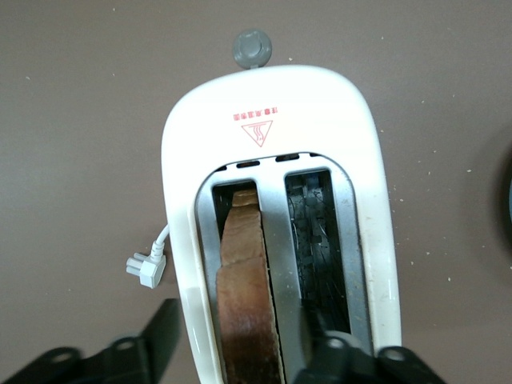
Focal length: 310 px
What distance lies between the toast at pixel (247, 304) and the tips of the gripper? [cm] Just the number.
5.6
